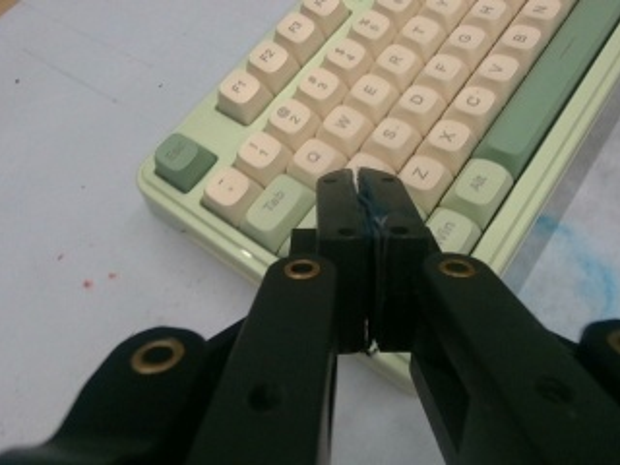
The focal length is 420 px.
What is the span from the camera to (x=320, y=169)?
0.16 meters

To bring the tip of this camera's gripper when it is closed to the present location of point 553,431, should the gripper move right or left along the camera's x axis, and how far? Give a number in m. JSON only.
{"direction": "right", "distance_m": 0.016}

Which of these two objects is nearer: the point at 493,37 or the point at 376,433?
the point at 376,433

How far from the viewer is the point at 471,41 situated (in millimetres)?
168

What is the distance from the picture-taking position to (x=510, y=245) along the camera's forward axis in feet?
0.46

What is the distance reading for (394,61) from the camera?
6.76 inches

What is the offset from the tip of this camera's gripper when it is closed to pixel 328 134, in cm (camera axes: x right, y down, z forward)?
(-0.4, -3.3, 5.5)

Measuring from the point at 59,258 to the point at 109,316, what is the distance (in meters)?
0.04

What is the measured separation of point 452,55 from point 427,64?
0.51 inches

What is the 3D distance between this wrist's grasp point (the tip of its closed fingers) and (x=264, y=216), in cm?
5.2

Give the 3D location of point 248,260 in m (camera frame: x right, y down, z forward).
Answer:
(-0.022, 0.010, 0.153)

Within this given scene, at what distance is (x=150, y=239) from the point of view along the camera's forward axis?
0.20 m

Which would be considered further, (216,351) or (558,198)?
(558,198)

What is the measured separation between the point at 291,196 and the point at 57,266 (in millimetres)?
126

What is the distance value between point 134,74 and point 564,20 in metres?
0.23

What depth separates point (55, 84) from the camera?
0.27 meters

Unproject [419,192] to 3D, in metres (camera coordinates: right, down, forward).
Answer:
(0.038, -0.014, 0.144)

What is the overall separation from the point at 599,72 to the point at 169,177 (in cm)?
17.5

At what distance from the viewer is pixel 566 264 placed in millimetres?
151

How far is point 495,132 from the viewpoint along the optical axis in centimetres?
15.0

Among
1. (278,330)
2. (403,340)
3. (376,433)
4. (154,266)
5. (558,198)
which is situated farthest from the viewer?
(154,266)

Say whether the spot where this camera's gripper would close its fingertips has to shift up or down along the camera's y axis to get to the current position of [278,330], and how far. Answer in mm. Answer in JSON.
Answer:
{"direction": "down", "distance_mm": 19}

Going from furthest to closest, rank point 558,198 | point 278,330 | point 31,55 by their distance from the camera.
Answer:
point 31,55, point 558,198, point 278,330

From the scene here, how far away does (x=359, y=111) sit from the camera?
167 mm

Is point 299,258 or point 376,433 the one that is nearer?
point 299,258

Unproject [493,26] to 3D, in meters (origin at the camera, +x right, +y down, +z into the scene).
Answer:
(0.077, -0.086, 0.171)
